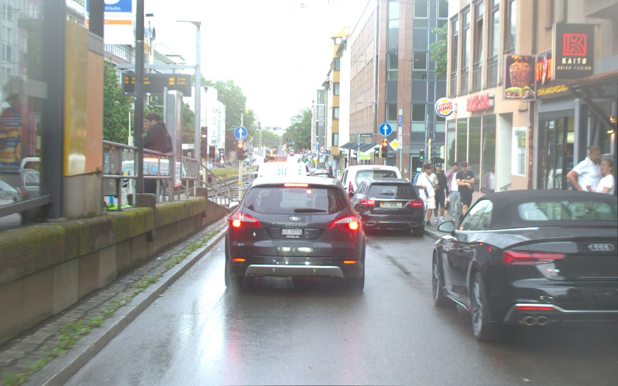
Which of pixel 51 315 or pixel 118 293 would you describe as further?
pixel 118 293

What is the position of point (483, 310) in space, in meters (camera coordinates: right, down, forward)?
(1.66, 1.14, 10.40)

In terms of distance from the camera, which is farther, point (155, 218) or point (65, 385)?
point (155, 218)

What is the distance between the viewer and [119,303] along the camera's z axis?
38.1 ft

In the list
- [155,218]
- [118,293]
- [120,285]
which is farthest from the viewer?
[155,218]

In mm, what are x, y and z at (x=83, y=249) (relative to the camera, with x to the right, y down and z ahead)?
(-2160, 580, 10657)

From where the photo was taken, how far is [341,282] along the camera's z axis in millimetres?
13733

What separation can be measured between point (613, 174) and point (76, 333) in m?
10.3

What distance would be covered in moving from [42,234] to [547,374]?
4.38 m

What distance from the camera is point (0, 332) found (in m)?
8.22

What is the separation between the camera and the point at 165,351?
9.39 metres

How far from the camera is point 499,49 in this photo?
103 ft

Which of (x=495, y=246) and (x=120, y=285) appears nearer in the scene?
(x=495, y=246)

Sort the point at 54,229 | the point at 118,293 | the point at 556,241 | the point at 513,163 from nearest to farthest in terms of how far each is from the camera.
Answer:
the point at 556,241 → the point at 54,229 → the point at 118,293 → the point at 513,163

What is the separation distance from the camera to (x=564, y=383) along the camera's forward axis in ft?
29.0

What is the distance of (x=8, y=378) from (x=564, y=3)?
1812 cm

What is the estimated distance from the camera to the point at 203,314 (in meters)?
11.8

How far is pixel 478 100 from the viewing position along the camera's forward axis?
3325 cm

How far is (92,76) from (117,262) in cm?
267

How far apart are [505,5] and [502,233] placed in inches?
852

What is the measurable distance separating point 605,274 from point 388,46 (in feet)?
219

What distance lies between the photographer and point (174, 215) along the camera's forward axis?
18315 mm

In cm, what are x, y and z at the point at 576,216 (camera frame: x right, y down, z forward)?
(229, 23, 937)
